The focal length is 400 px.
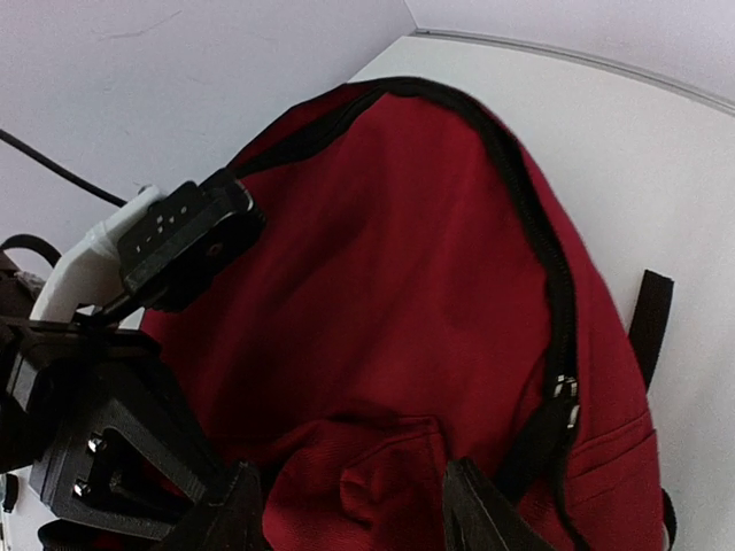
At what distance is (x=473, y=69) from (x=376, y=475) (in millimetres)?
489

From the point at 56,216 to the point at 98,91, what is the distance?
18.4cm

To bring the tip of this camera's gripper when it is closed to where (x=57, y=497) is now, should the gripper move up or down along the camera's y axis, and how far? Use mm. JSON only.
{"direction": "down", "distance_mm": 28}

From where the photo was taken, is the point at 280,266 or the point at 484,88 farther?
the point at 484,88

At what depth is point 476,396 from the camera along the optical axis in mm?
121

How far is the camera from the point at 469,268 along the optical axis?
0.446 feet

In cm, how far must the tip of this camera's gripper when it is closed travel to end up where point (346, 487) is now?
3.8

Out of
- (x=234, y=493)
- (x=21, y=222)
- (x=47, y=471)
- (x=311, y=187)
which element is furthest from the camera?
(x=21, y=222)

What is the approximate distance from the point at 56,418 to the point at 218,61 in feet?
1.726

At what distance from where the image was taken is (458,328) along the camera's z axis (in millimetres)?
133

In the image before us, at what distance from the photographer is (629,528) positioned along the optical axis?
3.38 inches

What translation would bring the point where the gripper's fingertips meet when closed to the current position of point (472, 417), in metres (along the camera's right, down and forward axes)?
(0.034, -0.006, 0.025)

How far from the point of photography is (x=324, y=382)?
16.9cm

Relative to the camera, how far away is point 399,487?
0.119 meters

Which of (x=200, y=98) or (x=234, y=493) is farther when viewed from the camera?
(x=200, y=98)

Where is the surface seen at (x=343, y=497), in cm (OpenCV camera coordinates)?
(-0.5, 7.7, 12.3)

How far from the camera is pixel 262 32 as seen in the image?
491mm

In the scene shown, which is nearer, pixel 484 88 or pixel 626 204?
pixel 626 204

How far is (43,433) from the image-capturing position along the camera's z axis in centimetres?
9.8

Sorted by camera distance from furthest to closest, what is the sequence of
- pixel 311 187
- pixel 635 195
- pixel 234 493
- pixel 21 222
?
pixel 21 222 > pixel 635 195 > pixel 311 187 > pixel 234 493

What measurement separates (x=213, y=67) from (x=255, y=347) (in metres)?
0.464

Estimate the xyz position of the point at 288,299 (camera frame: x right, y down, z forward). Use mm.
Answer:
(-35, 11, 193)

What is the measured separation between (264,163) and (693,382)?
1.011ft

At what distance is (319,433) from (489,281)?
86 millimetres

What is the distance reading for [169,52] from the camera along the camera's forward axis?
43.2 centimetres

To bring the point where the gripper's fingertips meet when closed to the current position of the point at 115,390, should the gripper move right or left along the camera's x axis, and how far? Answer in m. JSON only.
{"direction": "left", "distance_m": 0.081}

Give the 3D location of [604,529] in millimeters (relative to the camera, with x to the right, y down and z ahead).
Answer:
(76, 79, 89)
